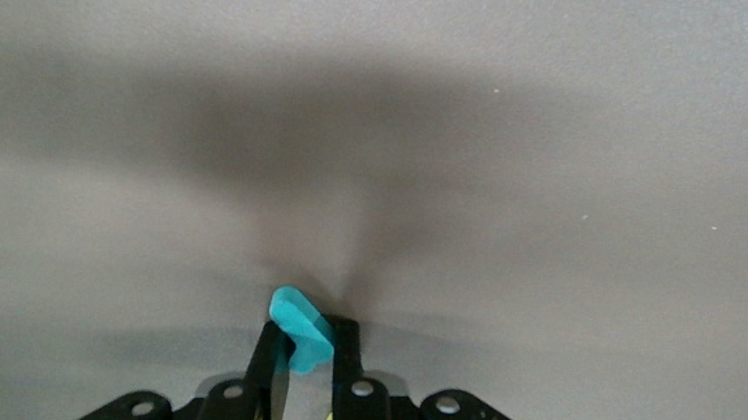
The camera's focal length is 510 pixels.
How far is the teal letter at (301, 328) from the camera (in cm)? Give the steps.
Real span ≈ 2.7 cm
Edges: (285, 286), (317, 366)
Span in the image = √((317 - 285)² + (366 - 286)²) = 86 px
Distance = focal length × real span / span in the image = 510 × 2.7 / 86 = 16.0 cm
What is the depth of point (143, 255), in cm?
14.7
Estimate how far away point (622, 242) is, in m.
0.15
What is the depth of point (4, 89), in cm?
13.0
